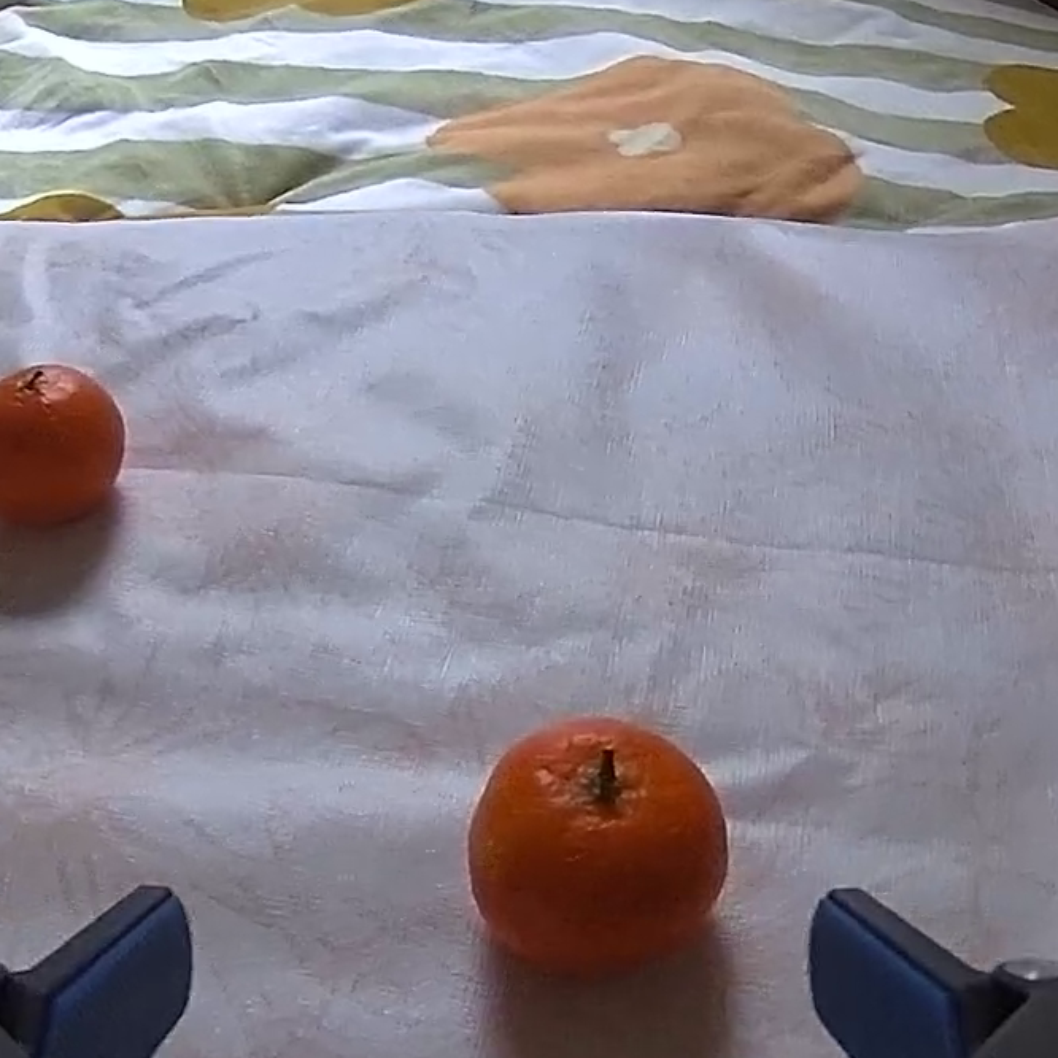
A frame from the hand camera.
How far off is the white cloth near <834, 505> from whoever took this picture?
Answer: About 0.241 m.
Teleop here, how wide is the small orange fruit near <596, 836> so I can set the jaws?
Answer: About 0.038 m.
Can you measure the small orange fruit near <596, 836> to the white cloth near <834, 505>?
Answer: About 0.111 m.
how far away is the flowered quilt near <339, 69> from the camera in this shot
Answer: About 0.856 m.
